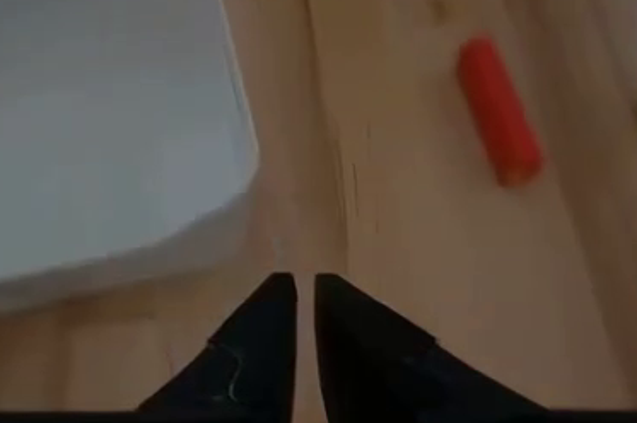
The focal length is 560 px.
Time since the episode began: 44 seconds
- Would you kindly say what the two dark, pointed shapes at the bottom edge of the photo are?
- Gripper fingers
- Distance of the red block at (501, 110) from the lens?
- Around 27.1 cm.
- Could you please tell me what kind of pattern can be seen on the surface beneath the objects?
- Wood grain
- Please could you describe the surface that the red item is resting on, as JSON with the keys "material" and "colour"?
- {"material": "wood", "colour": "light brown"}
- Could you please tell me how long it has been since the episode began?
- 44 seconds
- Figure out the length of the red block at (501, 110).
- Around 7.9 cm.
